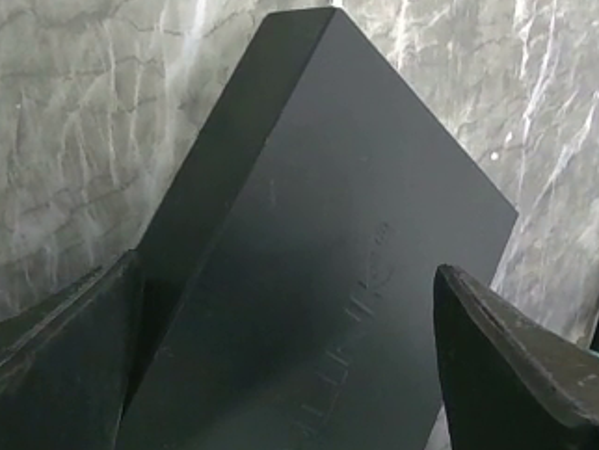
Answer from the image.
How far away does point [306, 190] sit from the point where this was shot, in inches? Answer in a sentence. From where the picture was taken, point [306, 190] is about 6.3 in away.
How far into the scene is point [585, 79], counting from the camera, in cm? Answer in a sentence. Looking through the camera, point [585, 79] is about 29.4 cm away.
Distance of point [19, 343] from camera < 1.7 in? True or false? False.
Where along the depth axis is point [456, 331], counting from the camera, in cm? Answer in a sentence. Point [456, 331] sits 12.5 cm from the camera.
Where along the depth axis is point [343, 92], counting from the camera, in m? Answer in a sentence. Measured from the camera, point [343, 92] is 0.161 m away.
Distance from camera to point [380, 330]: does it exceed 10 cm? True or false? True.
